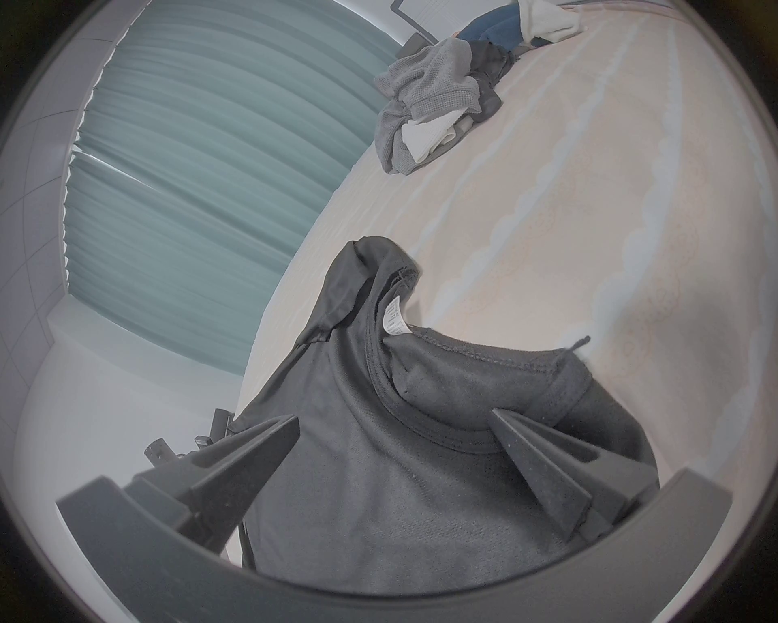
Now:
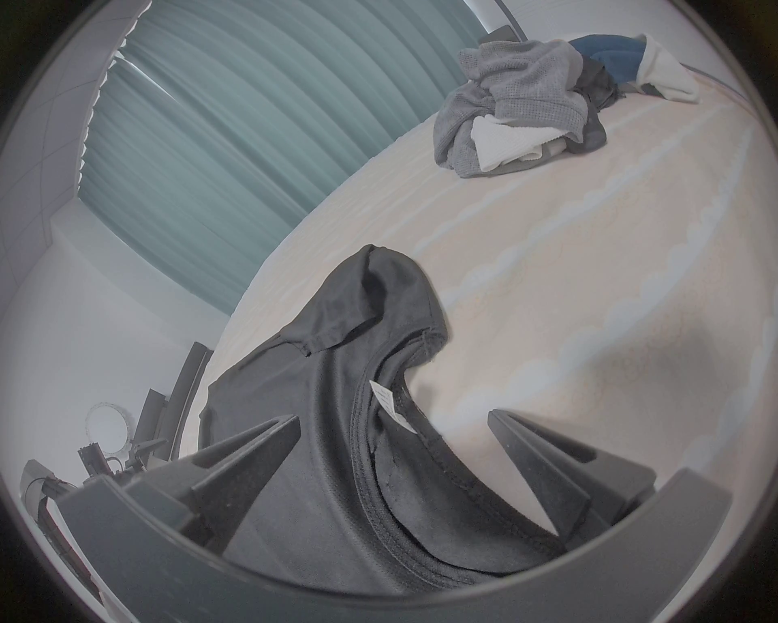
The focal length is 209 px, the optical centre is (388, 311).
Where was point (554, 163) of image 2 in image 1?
[468, 135]
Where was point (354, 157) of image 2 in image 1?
[320, 195]
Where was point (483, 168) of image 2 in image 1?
[417, 160]
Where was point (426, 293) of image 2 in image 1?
[397, 253]
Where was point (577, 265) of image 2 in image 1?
[489, 189]
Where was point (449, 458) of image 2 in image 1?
[442, 340]
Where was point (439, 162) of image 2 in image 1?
[388, 171]
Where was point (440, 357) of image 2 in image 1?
[417, 288]
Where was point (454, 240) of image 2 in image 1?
[409, 216]
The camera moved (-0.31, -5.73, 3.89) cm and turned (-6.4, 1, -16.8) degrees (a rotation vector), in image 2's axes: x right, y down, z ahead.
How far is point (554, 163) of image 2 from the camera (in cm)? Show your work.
In image 1: (468, 135)
Lens distortion: too large to triangulate
Depth by eye ≈ 13.7 cm
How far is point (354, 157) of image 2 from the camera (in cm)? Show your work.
In image 1: (320, 195)
Lens distortion: too large to triangulate
Depth by eye ≈ 111.8 cm
